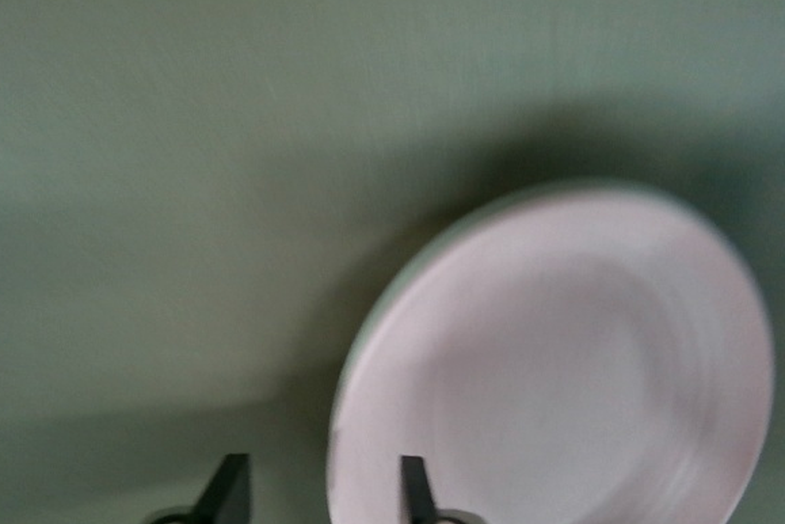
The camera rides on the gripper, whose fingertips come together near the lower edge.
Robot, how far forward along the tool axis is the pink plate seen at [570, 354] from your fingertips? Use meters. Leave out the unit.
0.051
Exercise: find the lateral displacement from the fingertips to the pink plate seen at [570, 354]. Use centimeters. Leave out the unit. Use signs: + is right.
+9.7
